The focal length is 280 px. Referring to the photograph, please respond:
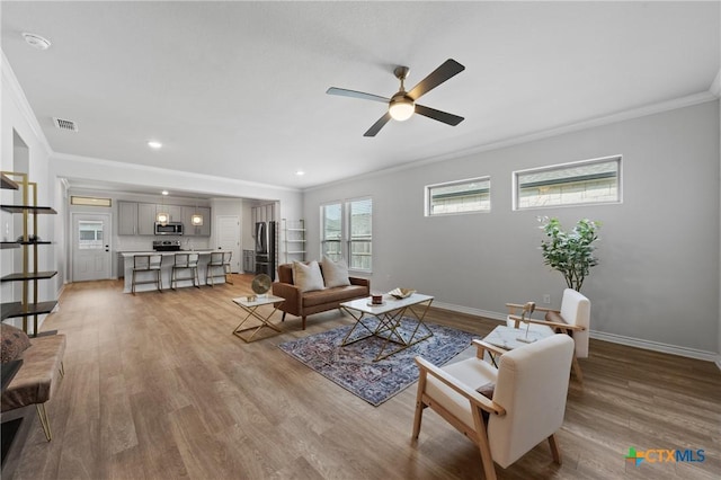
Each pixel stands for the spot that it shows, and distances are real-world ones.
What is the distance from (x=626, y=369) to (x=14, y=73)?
625 cm

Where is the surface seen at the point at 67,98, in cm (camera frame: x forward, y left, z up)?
(291, 302, 146)

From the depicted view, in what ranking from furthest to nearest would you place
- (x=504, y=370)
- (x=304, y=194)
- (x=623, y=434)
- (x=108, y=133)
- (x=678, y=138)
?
(x=304, y=194), (x=108, y=133), (x=678, y=138), (x=623, y=434), (x=504, y=370)

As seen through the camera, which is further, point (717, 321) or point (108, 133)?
point (108, 133)

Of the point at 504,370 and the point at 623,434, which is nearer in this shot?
the point at 504,370

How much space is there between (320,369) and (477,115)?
3353mm

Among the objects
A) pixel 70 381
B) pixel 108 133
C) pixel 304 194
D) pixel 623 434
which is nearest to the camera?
pixel 623 434

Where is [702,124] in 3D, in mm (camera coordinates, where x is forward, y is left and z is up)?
(2943, -3561, 1203)

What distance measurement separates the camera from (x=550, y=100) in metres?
3.05

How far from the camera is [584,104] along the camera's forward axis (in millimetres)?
3121

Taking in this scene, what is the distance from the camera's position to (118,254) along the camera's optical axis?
8484 millimetres

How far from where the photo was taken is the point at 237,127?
3.73m

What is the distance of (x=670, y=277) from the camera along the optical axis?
3.11 metres

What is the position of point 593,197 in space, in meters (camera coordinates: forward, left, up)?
(3.67, -3.02, 0.55)

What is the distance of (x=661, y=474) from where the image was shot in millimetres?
1560

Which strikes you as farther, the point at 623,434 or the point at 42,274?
the point at 42,274

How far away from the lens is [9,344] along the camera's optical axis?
190 centimetres

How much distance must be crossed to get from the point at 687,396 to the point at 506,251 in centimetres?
231

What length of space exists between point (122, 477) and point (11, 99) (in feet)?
11.4

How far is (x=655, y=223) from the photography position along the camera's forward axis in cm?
320

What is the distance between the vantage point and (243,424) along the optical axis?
6.38 feet

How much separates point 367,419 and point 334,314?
2.69m

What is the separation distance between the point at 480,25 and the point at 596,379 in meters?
3.11
